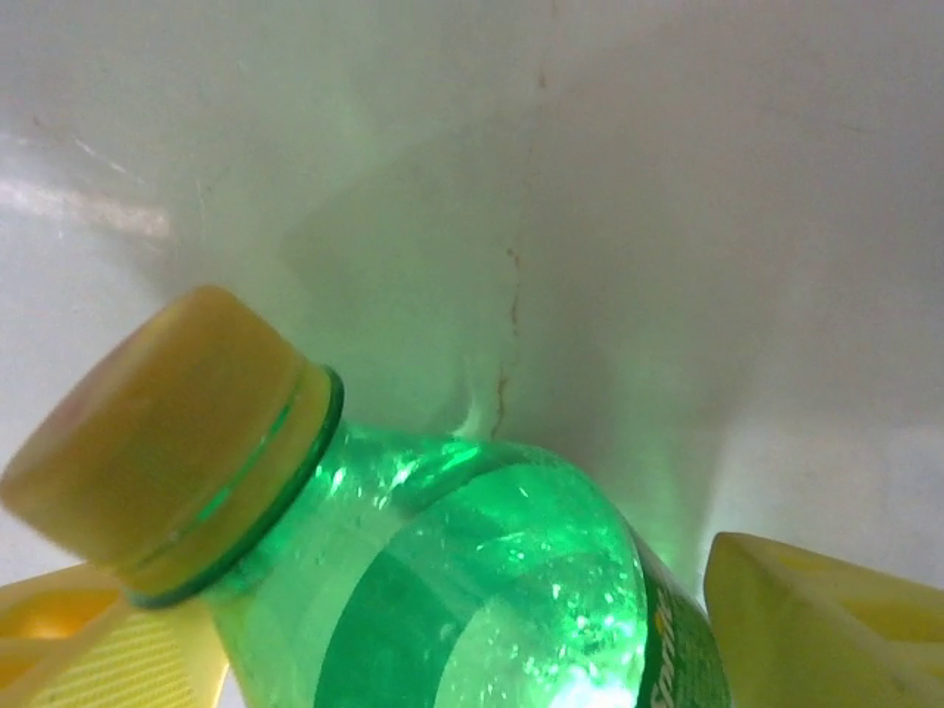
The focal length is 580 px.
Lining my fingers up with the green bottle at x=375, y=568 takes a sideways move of 1.2 cm left.
